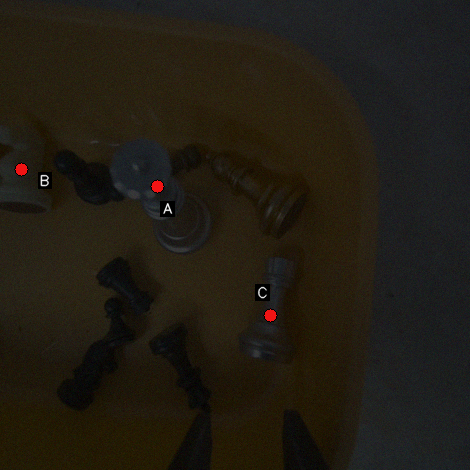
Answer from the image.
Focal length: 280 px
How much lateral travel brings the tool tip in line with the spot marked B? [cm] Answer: Left: 11.5 centimetres.
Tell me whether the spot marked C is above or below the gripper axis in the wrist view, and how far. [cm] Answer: Up: 0.3 centimetres.
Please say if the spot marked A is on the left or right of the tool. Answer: Left.
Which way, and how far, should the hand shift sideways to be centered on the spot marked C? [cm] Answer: Right: 1.0 centimetres.
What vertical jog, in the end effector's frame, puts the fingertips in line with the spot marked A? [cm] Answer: Up: 6.7 centimetres.
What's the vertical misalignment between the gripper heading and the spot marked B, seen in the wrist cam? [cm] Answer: Up: 6.2 centimetres.
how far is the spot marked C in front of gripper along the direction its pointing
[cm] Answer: 4.6 centimetres.
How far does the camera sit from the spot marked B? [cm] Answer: 13.8 centimetres.
